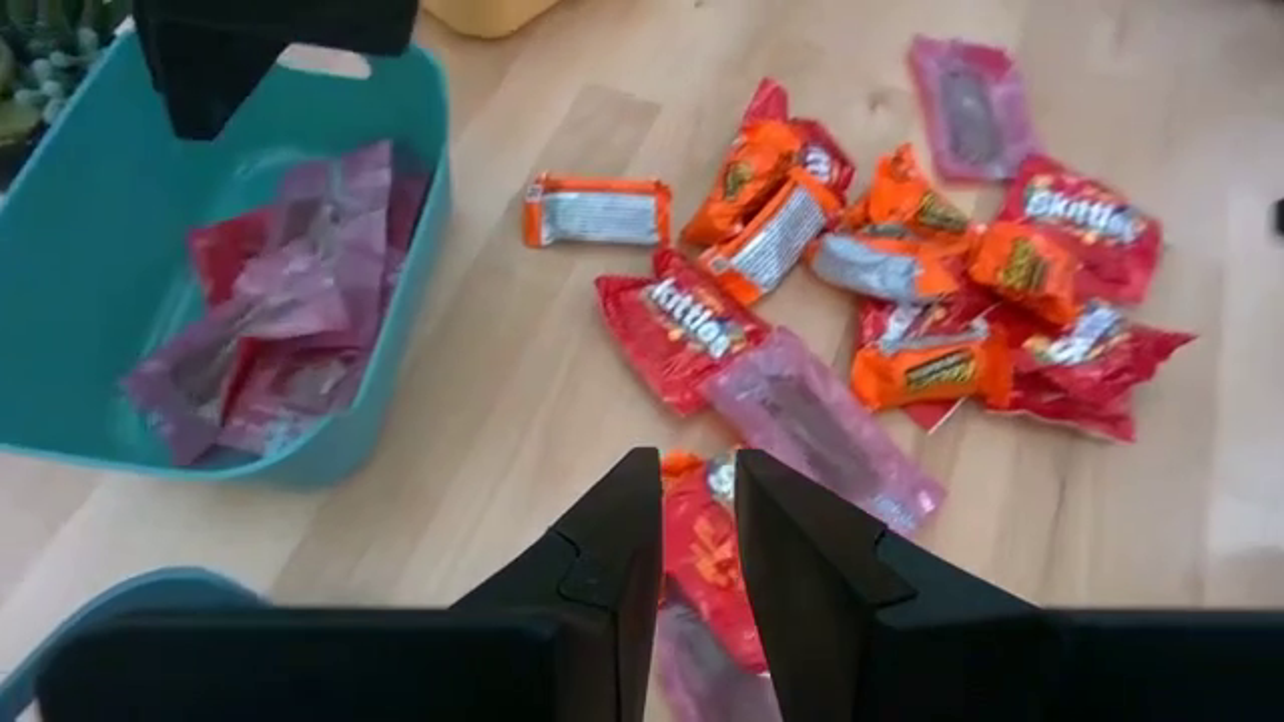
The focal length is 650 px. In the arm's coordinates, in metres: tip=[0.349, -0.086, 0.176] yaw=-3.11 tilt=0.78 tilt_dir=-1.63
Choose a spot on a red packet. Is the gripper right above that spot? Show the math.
Red packet: pixel (701, 552)
Going straight down, the gripper lands at: (638, 588)
Offset right in the image ≈ 0.024 m
Offset up in the image ≈ 0.012 m
Image right, in the arm's axes = (cos(yaw), sin(yaw)) = (cos(-3.11), sin(-3.11)) = (-1.000, -0.032)
Image up, in the arm's axes = (-sin(yaw), cos(yaw)) = (0.032, -1.000)
Move = offset right · image right + offset up · image up = 0.024 · (-1.000, -0.032) + 0.012 · (0.032, -1.000) = (-0.024, -0.013) m
New position = tip + move = (0.349, -0.086) + (-0.024, -0.013) = (0.325, -0.099) m
Length of the move = √((-0.024)² + (-0.013)²) = 0.027 m
Lined up (within 0.02 m)? 0.027 ≥ 0.02, so no
